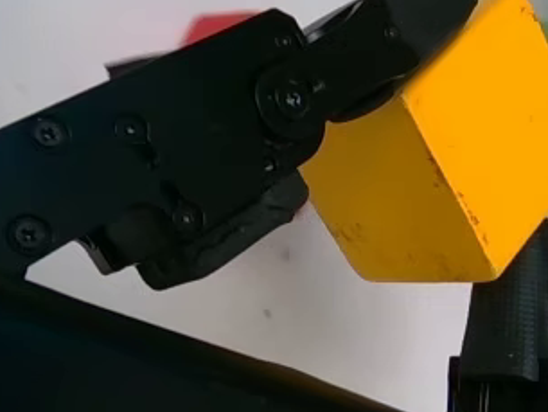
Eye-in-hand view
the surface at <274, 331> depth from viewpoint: 30.8 cm.
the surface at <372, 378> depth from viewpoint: 34.7 cm.
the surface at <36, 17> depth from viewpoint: 23.4 cm.
